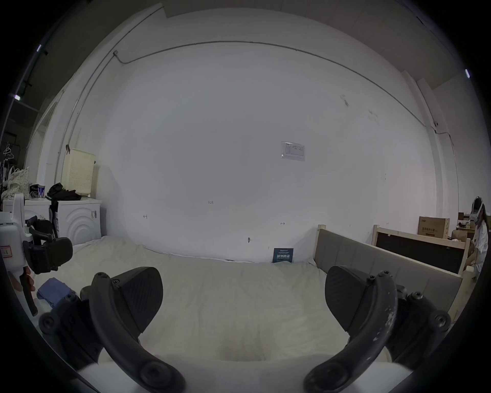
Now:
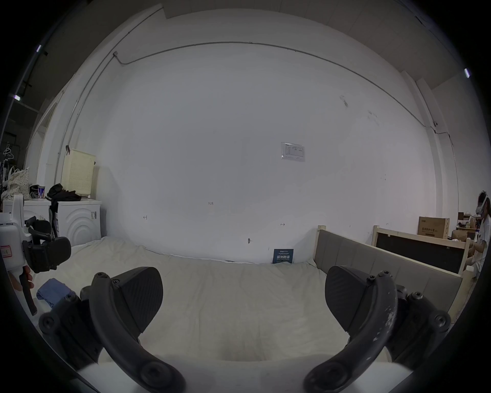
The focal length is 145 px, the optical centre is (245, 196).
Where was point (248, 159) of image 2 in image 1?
[248, 158]
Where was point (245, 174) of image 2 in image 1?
[245, 173]
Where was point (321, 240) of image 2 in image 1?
[321, 239]
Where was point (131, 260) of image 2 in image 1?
[130, 259]
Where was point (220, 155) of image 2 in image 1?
[220, 154]
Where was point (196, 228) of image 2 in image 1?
[196, 227]
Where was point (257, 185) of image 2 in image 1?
[257, 185]
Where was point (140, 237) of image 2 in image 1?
[140, 236]
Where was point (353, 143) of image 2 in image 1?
[353, 143]
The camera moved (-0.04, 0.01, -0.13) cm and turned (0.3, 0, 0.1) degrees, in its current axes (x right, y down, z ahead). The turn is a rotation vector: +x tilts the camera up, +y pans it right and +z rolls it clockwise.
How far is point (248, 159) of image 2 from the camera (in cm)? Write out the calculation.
Match in image 1: (248, 158)
Lens distortion: small
Corrected for the turn = (248, 158) rotated by (-0.3, 0, -0.1) degrees = (248, 159)
Shift in x = 248 - 248 = 0 px, too small to triangulate
Depth ≈ 120.5 cm
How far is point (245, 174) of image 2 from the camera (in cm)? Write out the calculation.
Match in image 1: (245, 173)
Lens distortion: small
Corrected for the turn = (245, 173) rotated by (-0.3, 0, -0.1) degrees = (245, 174)
Shift in x = 245 - 245 = 0 px, too small to triangulate
Depth ≈ 120.0 cm
